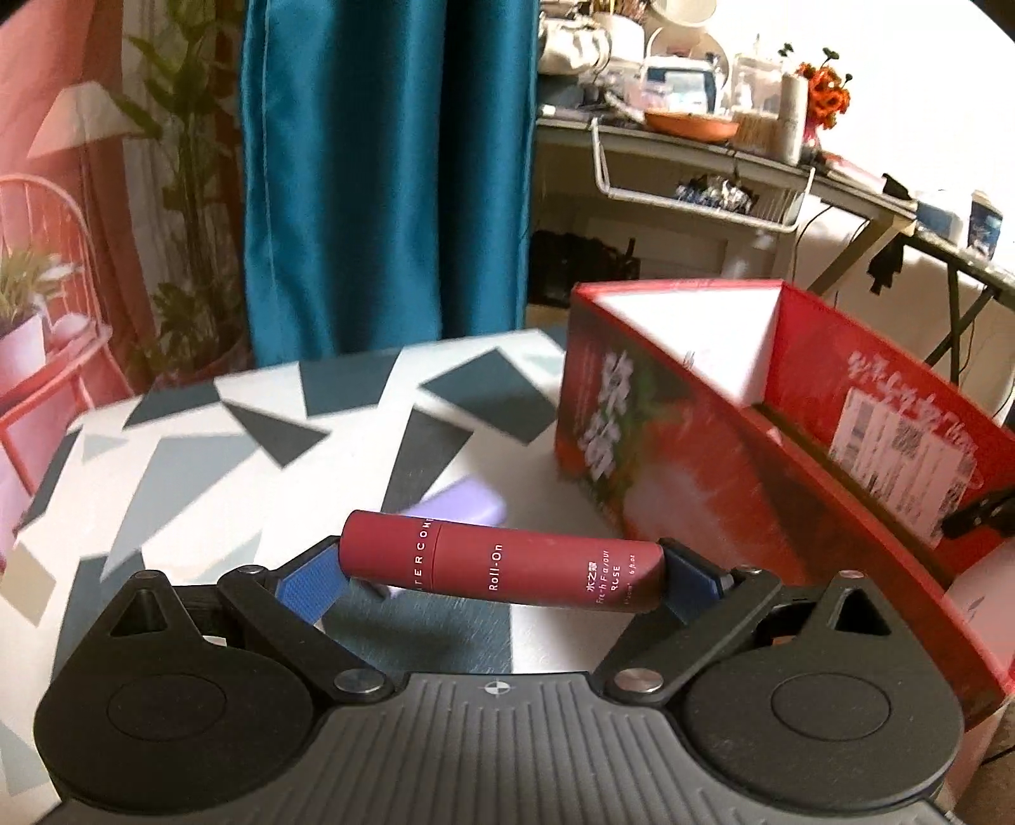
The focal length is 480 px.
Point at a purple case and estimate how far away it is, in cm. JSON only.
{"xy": [464, 502], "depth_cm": 26.4}
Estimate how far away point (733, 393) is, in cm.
36.1
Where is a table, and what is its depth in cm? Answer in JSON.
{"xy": [191, 457], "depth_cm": 31.0}
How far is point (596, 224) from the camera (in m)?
1.103
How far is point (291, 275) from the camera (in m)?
0.402
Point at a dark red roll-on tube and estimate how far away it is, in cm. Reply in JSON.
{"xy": [502, 568], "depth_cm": 12.6}
